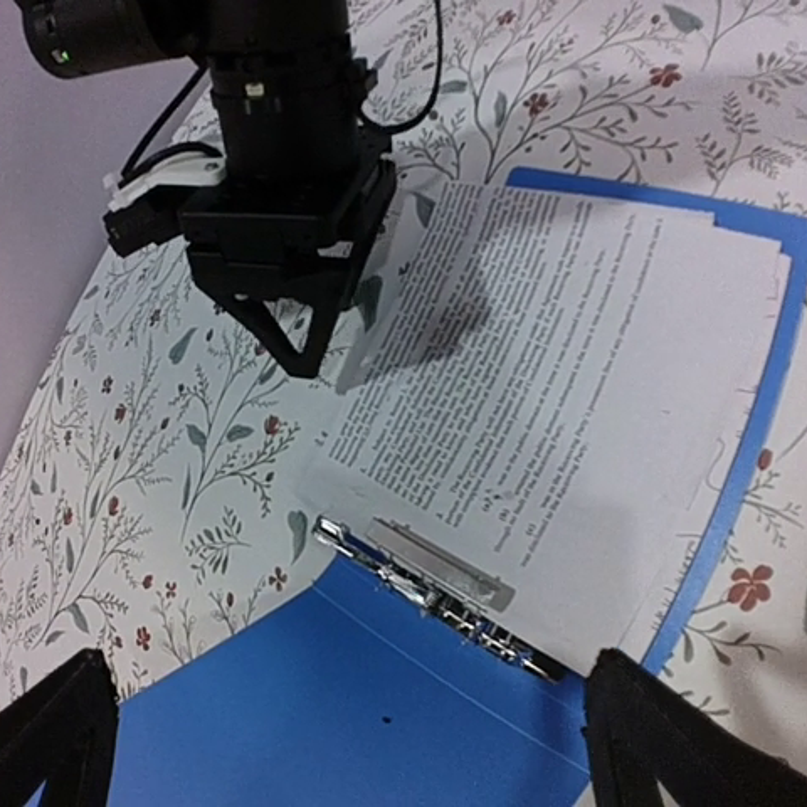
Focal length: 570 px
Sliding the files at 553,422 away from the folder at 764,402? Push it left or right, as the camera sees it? left
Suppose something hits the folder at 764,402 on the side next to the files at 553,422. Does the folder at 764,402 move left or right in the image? right
